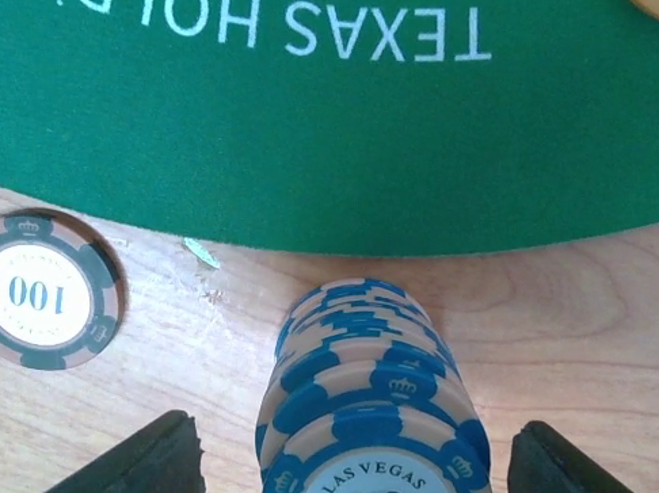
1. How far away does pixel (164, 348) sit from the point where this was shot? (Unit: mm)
135
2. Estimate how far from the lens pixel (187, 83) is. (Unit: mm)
115
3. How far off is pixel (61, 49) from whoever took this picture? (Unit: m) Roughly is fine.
0.11
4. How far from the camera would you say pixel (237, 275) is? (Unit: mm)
129
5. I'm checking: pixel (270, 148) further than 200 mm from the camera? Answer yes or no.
No.
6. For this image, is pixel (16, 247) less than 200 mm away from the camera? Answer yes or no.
Yes.
